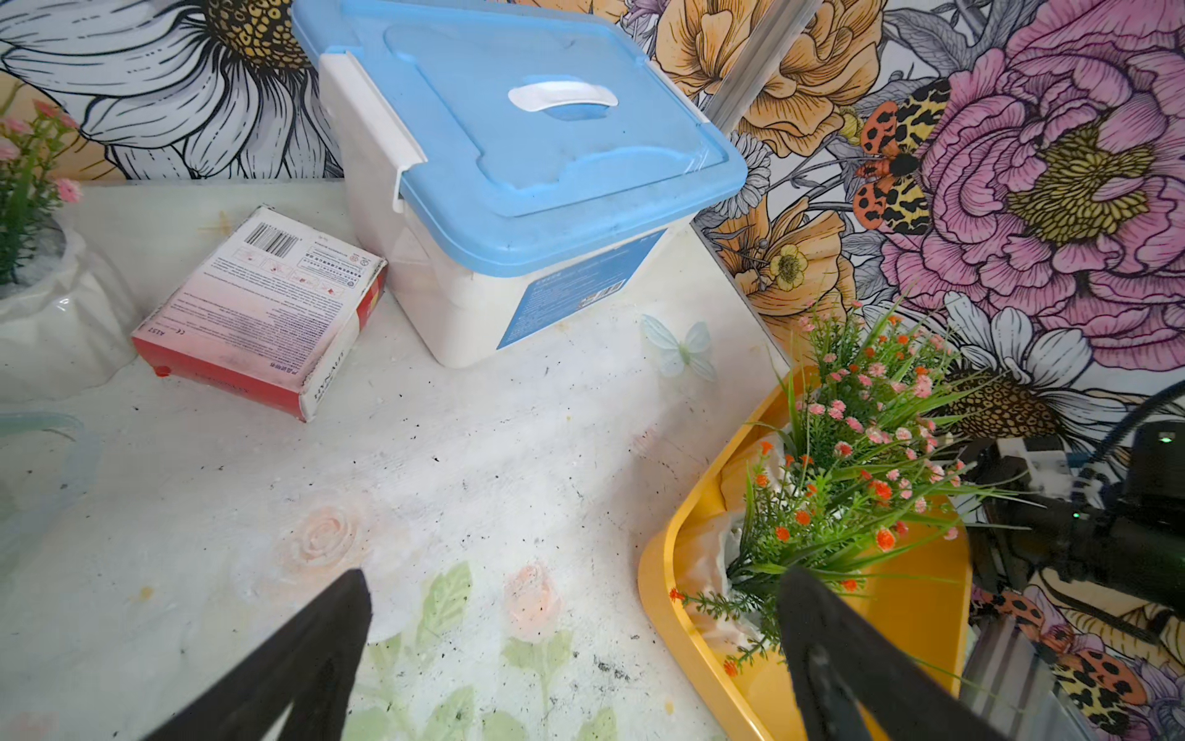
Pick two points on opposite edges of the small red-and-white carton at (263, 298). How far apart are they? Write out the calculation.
Physical size ≈ 13.6 cm
Opposite edges: (223, 389), (298, 222)
Size in pixels = √((298 − 223)² + (389 − 222)²) = 183 px
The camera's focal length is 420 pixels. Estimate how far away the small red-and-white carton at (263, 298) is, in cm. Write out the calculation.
Depth = focal length × physical size ÷ size in pixels = 420 × 13.6 ÷ 183 = 31.2 cm
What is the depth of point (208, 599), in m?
0.245
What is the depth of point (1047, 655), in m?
0.495
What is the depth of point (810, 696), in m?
0.087
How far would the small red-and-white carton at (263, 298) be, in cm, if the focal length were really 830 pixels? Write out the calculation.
Depth = focal length × physical size ÷ size in pixels = 830 × 13.6 ÷ 183 = 61.7 cm
